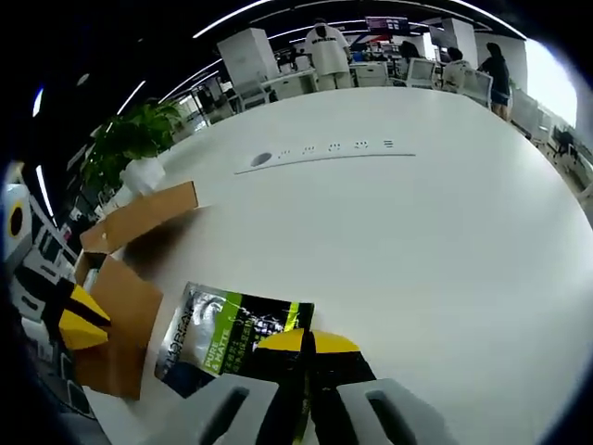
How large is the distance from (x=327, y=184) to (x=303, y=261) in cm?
10.7

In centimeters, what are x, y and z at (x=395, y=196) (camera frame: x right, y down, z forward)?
(9.3, -4.5, 18.8)

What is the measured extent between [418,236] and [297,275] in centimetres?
11.1

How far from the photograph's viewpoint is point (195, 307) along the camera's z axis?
0.522 ft

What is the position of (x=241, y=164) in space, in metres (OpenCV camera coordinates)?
(-0.122, -0.139, 0.334)

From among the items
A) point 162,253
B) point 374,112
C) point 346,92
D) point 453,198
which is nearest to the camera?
point 453,198

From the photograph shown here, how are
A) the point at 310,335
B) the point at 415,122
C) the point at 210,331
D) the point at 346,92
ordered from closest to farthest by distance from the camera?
the point at 310,335 < the point at 210,331 < the point at 415,122 < the point at 346,92

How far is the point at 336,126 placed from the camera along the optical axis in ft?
1.107

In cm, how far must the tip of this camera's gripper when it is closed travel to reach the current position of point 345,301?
2.2

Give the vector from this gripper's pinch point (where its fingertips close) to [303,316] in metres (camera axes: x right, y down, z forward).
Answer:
(-0.014, -0.001, 0.001)

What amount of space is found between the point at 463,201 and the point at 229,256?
262 millimetres

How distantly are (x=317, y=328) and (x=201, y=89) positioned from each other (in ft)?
22.643

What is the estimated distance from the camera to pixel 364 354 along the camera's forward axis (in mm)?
111

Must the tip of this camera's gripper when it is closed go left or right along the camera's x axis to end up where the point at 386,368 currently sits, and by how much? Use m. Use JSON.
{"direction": "right", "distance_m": 0.041}

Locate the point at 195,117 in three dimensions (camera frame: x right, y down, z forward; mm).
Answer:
(-3319, -3622, 4284)

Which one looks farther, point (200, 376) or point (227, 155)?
point (227, 155)

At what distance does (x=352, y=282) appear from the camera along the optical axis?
146 mm

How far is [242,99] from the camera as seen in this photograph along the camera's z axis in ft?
7.980

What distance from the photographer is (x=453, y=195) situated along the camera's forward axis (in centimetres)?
16.8

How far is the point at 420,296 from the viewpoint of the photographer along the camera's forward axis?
123 mm

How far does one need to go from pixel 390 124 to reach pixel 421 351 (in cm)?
36.5

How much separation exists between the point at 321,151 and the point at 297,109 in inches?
13.13

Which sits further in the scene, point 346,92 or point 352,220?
point 346,92

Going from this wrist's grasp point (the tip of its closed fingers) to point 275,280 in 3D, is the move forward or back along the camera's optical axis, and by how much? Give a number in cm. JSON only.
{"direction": "forward", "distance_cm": 3.7}

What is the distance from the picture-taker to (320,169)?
0.825 ft

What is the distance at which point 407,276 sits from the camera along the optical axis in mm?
135

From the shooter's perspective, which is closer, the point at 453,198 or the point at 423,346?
the point at 423,346
